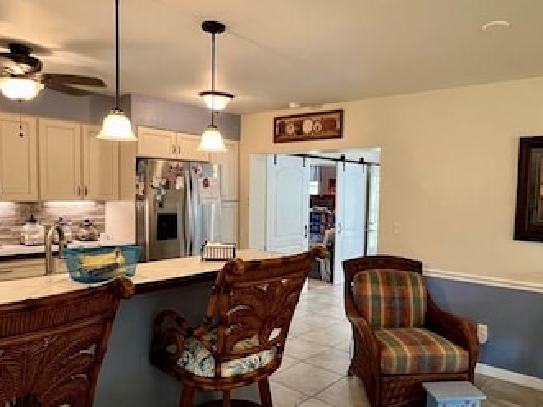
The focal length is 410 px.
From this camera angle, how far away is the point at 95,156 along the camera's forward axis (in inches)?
180

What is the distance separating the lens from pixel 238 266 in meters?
1.59

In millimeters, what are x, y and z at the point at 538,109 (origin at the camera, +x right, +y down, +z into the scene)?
(2112, -737, 3076)

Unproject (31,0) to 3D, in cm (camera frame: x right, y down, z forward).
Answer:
(-120, -103, 230)

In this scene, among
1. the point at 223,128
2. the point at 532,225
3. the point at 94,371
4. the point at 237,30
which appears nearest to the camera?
the point at 94,371

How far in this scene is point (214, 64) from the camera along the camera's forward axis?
3.14 meters

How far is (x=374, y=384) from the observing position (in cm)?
269

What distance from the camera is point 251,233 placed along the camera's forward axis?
529 cm

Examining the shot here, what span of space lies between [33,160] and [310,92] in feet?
8.80

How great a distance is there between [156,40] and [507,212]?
2.93 metres

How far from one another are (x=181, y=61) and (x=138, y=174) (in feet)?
5.19

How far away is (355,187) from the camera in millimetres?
6526

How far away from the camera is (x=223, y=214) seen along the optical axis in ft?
17.1

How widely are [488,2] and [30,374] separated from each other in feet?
7.73

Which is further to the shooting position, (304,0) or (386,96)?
(386,96)

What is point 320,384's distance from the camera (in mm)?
3226

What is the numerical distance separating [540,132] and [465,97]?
0.68m

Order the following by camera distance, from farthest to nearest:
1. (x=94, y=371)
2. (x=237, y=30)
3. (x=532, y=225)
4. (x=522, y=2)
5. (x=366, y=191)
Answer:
(x=366, y=191) > (x=532, y=225) > (x=237, y=30) > (x=522, y=2) > (x=94, y=371)

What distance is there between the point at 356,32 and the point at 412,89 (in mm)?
1451

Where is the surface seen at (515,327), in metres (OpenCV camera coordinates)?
(2.02, 1.02, 3.16)

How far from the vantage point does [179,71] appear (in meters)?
3.49

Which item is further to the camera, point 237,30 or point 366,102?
point 366,102

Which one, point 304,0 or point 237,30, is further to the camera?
point 237,30
